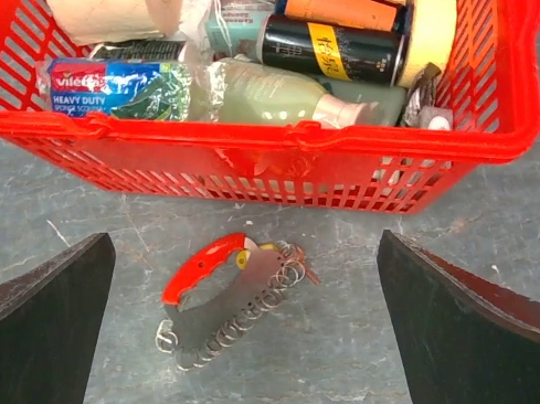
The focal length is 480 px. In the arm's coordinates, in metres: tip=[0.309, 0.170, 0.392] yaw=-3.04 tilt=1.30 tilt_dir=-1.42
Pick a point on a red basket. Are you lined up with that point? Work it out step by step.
Red basket: at (361, 168)
Going straight down, the gripper lands at: (309, 348)
Gap right in the picture ~ 0.058 m
Gap up in the picture ~ 0.124 m
Picture right, in the arm's axes = (cos(yaw), sin(yaw)) = (cos(-3.04), sin(-3.04)) = (-0.995, -0.101)
Picture up, in the arm's axes = (-sin(yaw), cos(yaw)) = (0.101, -0.995)
Move = gap right * picture right + gap up * picture up = 0.058 * (-0.995, -0.101) + 0.124 * (0.101, -0.995) = (-0.045, -0.129) m
New position = tip + move = (0.309, 0.170) + (-0.045, -0.129) = (0.264, 0.041) m
Distance to move = sqrt((-0.045)**2 + (-0.129)**2) = 0.137 m
Lined up (within 0.02 m)? 0.137 >= 0.02, so no
